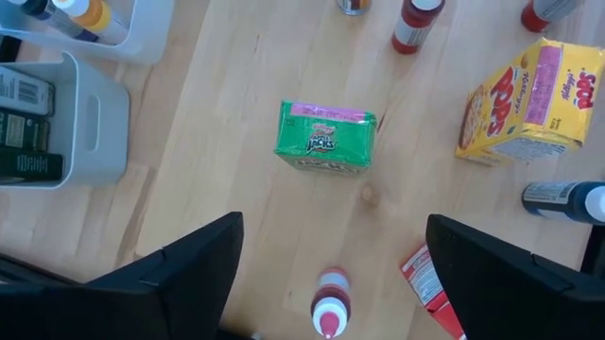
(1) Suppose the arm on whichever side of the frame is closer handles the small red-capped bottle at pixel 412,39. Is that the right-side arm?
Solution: yes
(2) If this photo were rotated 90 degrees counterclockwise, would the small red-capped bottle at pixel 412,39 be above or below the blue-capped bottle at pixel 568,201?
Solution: below
